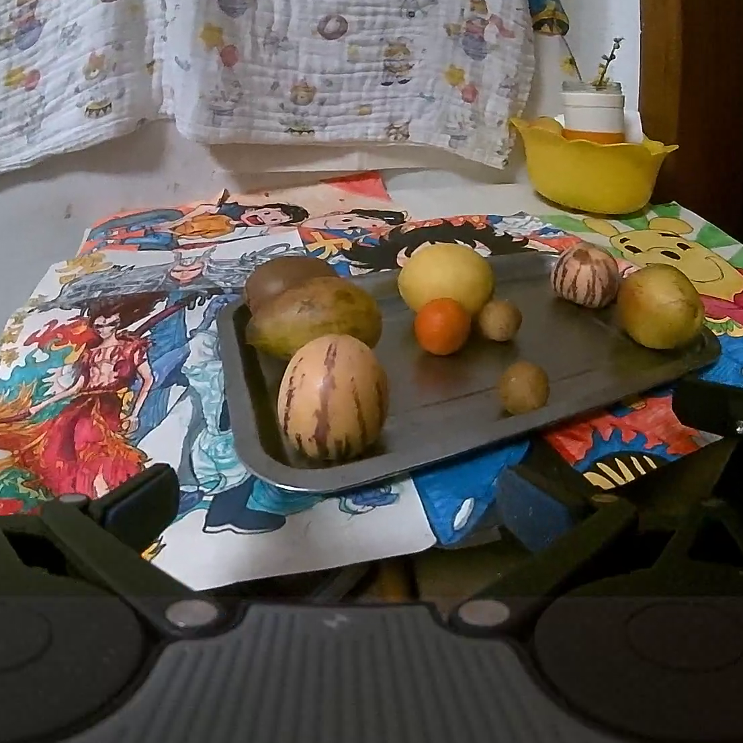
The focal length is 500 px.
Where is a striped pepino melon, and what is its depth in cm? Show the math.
Pixel: (334, 386)
Edge pixels: (332, 334), (332, 461)
Apparent size = 461 - 334 = 127 px
Real size: about 5.4 cm
Distance from the camera = focal length * real size / apparent size = 500 * 5.4 / 127 = 21.3 cm
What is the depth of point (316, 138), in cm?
56.0
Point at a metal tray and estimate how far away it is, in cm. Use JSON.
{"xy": [447, 410], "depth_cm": 25.2}
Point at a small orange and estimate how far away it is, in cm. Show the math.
Pixel: (443, 322)
Edge pixels: (421, 347), (462, 306)
Apparent size = sqrt((462 - 421)^2 + (347 - 306)^2) = 58 px
Real size: about 3.4 cm
Distance from the camera = focal length * real size / apparent size = 500 * 3.4 / 58 = 29.3 cm
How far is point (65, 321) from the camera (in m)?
0.329
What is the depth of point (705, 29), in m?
0.437
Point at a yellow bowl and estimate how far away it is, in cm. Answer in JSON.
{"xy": [581, 174], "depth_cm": 50.5}
